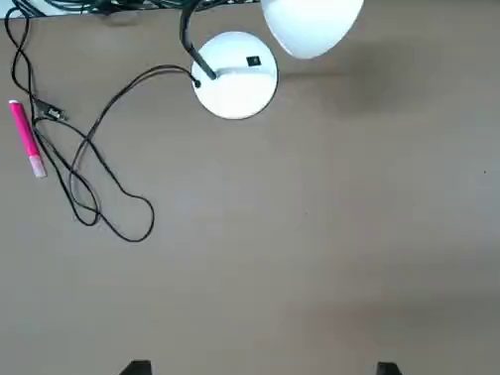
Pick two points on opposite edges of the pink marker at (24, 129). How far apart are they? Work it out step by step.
Real size ≈ 13.2 cm
Edges: (14, 100), (41, 177)
Size in pixels = √((41 - 14)² + (177 - 100)²) = 82 px
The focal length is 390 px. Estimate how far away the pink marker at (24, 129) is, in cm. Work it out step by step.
Distance from the camera = focal length · real size / size in pixels = 390 · 13.2 / 82 = 62.8 cm
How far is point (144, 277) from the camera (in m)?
0.649
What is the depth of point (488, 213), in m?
0.629
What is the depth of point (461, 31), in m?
0.617
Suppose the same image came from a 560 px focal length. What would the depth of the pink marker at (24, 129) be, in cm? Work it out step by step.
Distance from the camera = focal length · real size / size in pixels = 560 · 13.2 / 82 = 90.1 cm
